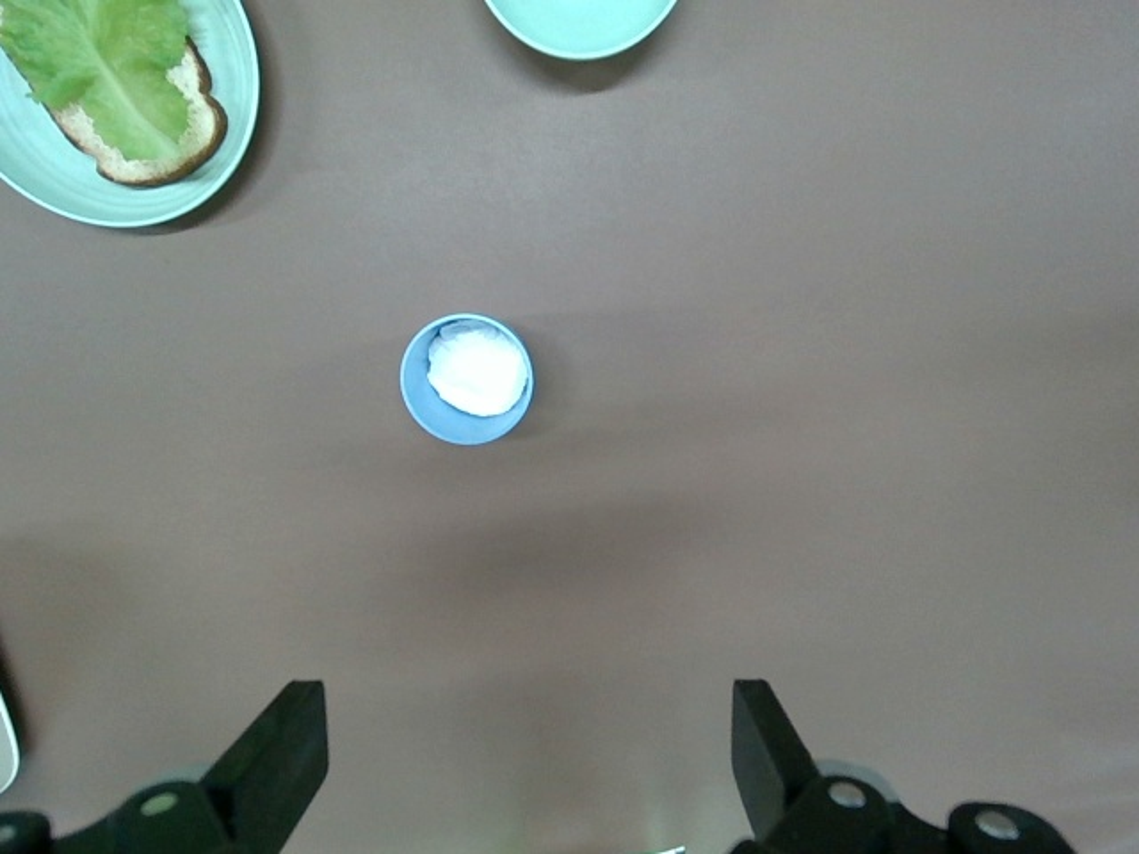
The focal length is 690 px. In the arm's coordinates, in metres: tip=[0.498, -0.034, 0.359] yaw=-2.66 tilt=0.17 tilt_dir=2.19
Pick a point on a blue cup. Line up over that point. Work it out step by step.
Blue cup: at (452, 426)
Going straight down, the gripper lands at: (548, 392)
Gap right in the image ≈ -0.071 m
Gap up in the image ≈ -0.019 m
Image right, in the arm's axes = (cos(yaw), sin(yaw)) = (cos(-2.66), sin(-2.66)) = (-0.886, -0.463)
Image up, in the arm's axes = (-sin(yaw), cos(yaw)) = (0.463, -0.886)
Move = gap right × image right + gap up × image up = -0.071 × (-0.886, -0.463) + (-0.019) × (0.463, -0.886) = (0.054, 0.050) m
New position = tip + move = (0.498, -0.034) + (0.054, 0.050) = (0.552, 0.016) m
Distance to move = √(0.054² + 0.050²) = 0.074 m
Lined up before moving (within 0.02 m)? 0.074 ≥ 0.02, so no
